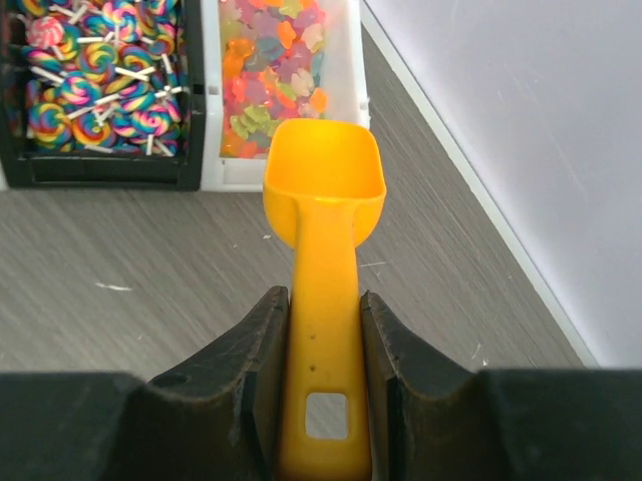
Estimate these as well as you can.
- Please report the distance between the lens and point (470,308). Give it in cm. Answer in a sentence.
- The camera sees point (470,308) at a depth of 44.5 centimetres.
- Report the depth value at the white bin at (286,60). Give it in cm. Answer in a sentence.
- Along the camera's viewing axis, the white bin at (286,60) is 36.3 centimetres out.
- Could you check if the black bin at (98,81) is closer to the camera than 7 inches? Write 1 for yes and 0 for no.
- 0
